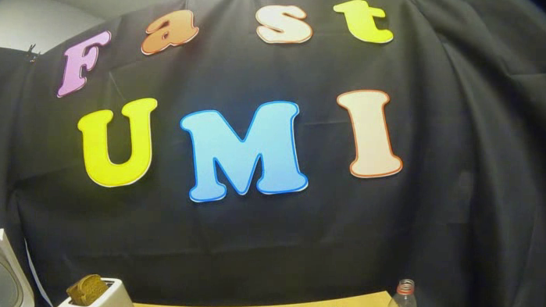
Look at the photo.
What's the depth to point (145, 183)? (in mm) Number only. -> 668
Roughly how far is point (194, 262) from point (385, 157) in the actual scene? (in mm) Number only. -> 658
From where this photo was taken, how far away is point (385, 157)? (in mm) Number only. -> 675
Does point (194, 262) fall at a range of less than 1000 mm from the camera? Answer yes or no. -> yes
